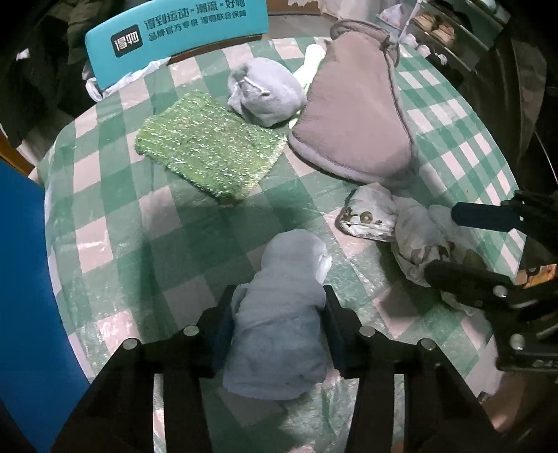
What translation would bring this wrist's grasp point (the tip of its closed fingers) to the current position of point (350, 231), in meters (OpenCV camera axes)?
(0.049, -0.037, 0.008)

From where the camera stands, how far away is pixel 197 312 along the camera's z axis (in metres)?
0.117

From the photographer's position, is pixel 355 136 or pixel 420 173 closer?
pixel 355 136

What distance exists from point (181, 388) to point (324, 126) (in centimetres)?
17.2

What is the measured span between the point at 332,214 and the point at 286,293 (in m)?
0.078

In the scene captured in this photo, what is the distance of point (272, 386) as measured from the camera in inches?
2.70

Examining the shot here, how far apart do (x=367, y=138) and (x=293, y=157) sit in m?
0.061

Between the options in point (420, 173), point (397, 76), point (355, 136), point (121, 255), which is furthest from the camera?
point (397, 76)

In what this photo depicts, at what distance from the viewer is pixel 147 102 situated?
5.65 inches

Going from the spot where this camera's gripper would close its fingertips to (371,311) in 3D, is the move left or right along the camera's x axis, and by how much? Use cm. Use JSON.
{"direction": "right", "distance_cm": 6.5}

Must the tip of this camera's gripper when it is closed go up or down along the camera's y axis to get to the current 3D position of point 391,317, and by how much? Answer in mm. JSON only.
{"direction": "down", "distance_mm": 25}

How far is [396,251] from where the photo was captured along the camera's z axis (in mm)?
128

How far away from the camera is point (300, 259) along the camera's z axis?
110 millimetres

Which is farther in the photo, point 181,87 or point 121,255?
point 181,87

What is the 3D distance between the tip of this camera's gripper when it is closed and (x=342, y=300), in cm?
4.4

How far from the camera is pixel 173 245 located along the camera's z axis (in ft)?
0.413

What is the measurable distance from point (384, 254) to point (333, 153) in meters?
0.083

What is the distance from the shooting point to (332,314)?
0.292ft

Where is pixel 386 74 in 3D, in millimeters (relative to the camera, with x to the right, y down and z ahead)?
(111, -165, 151)

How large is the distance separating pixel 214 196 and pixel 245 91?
0.079 meters

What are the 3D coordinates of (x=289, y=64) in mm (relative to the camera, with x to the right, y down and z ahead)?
(12, -184, 177)

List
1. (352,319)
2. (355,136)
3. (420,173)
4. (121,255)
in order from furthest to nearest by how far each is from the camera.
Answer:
1. (420,173)
2. (355,136)
3. (121,255)
4. (352,319)

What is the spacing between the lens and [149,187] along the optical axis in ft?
0.435

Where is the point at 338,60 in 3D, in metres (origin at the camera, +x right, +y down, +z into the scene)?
(0.054, -0.155, 0.137)

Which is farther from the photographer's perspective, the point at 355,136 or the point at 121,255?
the point at 355,136

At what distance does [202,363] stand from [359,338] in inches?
2.35

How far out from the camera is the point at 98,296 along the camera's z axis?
0.331 feet
